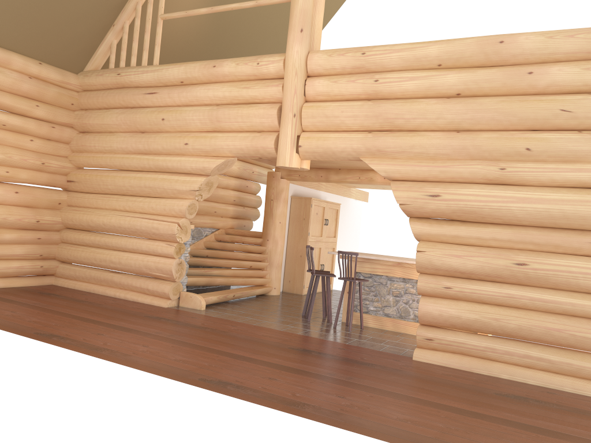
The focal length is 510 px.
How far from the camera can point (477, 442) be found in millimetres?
4292

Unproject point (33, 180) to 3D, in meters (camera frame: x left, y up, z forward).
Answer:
(5.15, 0.80, 10.06)

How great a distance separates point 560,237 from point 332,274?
13.2ft

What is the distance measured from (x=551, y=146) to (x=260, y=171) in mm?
8297

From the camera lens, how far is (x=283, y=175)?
475 inches

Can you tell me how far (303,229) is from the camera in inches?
498

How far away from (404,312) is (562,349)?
9.60 ft

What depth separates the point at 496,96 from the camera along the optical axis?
22.8 feet

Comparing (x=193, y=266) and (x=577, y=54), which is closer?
(x=577, y=54)

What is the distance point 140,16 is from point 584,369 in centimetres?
971

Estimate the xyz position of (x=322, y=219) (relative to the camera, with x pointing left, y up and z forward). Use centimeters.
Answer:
(-70, 5, 1329)

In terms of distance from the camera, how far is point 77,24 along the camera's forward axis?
9.89m

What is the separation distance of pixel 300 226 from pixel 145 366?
750 cm

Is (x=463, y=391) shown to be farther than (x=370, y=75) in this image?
No

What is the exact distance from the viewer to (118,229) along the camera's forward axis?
9801 millimetres

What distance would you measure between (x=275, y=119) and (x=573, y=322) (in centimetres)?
516

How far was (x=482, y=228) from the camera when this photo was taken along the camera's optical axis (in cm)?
685

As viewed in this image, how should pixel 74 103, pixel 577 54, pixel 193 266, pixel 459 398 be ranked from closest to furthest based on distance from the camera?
pixel 459 398
pixel 577 54
pixel 74 103
pixel 193 266

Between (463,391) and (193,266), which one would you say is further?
(193,266)

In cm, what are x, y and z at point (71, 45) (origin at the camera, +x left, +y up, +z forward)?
(443, 349, 1012)

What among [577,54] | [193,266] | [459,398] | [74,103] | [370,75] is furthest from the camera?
[193,266]

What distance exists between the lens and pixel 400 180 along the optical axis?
24.5 ft

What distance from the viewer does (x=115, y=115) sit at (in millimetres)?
10038
